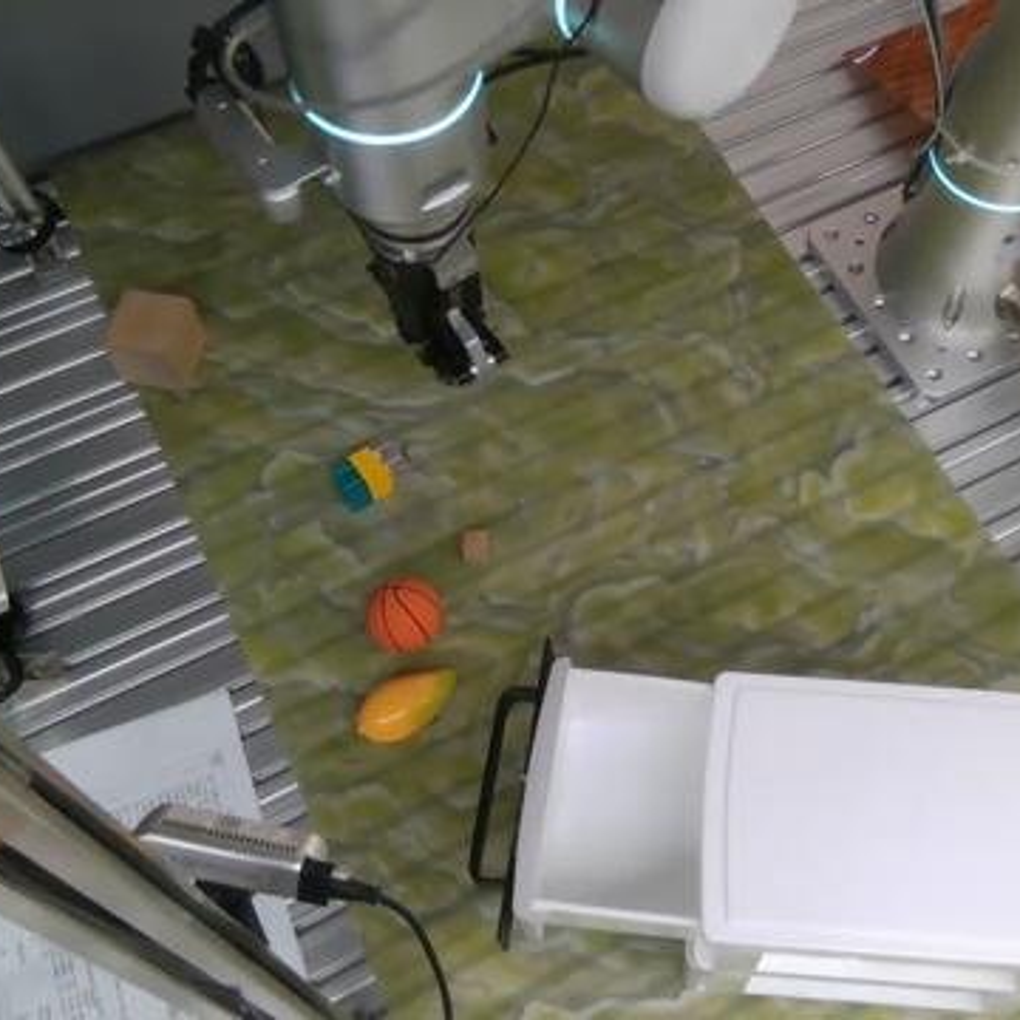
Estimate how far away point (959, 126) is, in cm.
104.1
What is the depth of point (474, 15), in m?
0.64
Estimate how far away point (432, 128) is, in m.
0.69
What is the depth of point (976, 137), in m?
1.03
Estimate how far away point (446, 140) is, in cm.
70.3
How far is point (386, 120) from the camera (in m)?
0.67
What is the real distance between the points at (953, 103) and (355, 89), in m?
0.56
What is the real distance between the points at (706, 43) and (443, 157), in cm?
17.0
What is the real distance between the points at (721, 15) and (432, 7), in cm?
13.6
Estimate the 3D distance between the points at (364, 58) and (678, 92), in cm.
15.1
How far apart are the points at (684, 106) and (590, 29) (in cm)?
5.9
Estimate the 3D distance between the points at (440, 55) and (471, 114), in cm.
7.2
